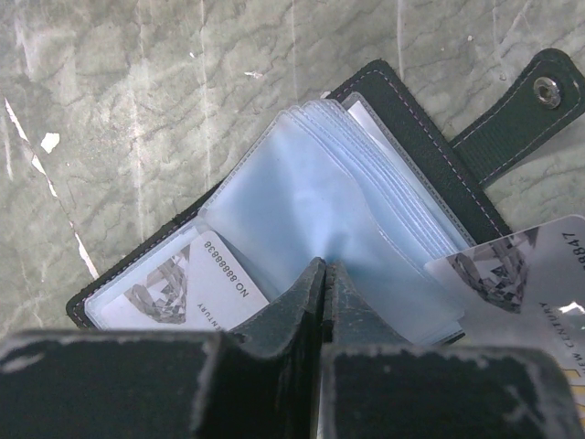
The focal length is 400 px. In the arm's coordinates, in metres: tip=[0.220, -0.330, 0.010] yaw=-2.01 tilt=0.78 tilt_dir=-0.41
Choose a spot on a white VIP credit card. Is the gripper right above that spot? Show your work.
White VIP credit card: at (195, 293)
Spot straight below the gripper: (328, 264)
Offset right in the image ~ -0.049 m
Offset up in the image ~ -0.010 m
Image right, in the arm's axes = (cos(yaw), sin(yaw)) = (cos(-2.01), sin(-2.01)) = (-0.425, -0.905)
Image up, in the arm's axes = (-sin(yaw), cos(yaw)) = (0.905, -0.425)
Move = offset right * image right + offset up * image up = -0.049 * (-0.425, -0.905) + (-0.010) * (0.905, -0.425) = (0.012, 0.049) m
New position = tip + move = (0.220, -0.330) + (0.012, 0.049) = (0.232, -0.281) m
Length of the move = sqrt(0.012**2 + 0.049**2) = 0.050 m
Lined up (within 0.02 m)? 0.050 >= 0.02, so no
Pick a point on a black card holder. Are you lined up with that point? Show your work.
Black card holder: at (462, 164)
Spot straight below the gripper: (328, 264)
Offset right in the image ~ 0.050 m
Offset up in the image ~ 0.040 m
Image right, in the arm's axes = (cos(yaw), sin(yaw)) = (cos(-2.01), sin(-2.01)) = (-0.425, -0.905)
Image up, in the arm's axes = (-sin(yaw), cos(yaw)) = (0.905, -0.425)
Move = offset right * image right + offset up * image up = 0.050 * (-0.425, -0.905) + 0.040 * (0.905, -0.425) = (0.015, -0.062) m
New position = tip + move = (0.220, -0.330) + (0.015, -0.062) = (0.235, -0.392) m
Length of the move = sqrt(0.015**2 + (-0.062)**2) = 0.064 m
Lined up (within 0.02 m)? 0.064 >= 0.02, so no
